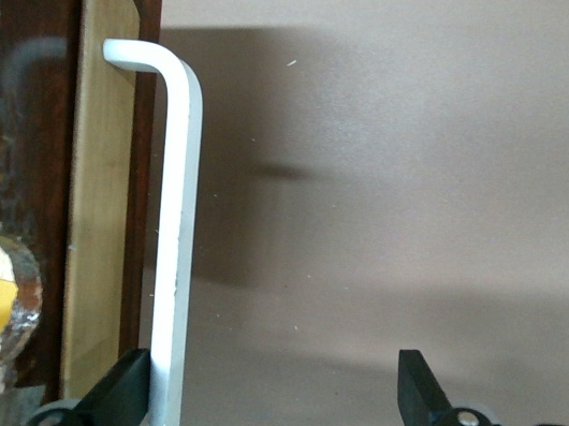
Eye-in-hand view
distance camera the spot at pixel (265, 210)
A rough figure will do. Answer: It's 28 centimeters away.
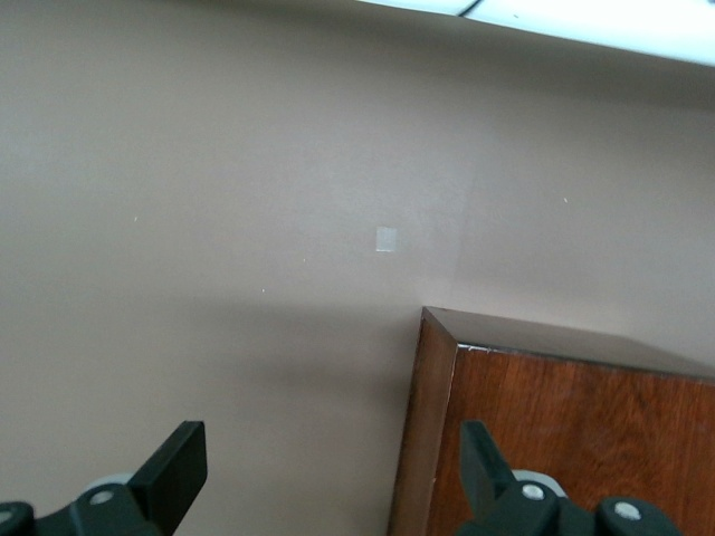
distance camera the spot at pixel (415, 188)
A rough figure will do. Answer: It's 54 centimeters away.
